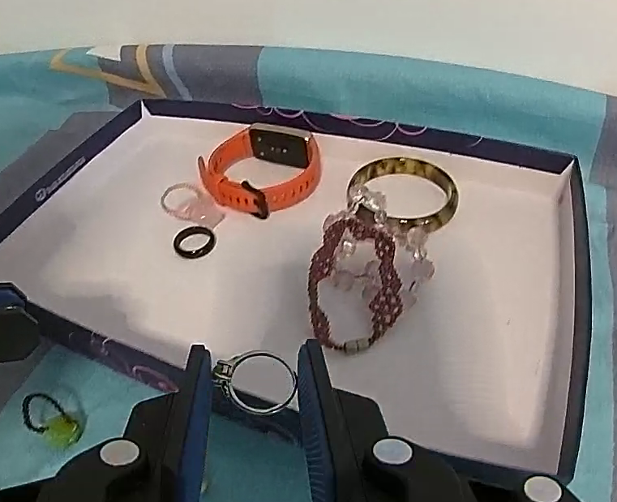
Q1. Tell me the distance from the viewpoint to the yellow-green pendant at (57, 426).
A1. Approximately 17.5 centimetres.

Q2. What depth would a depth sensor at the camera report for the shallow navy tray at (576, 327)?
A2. 17.9 centimetres from the camera.

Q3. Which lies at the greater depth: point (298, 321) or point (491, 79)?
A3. That's point (491, 79).

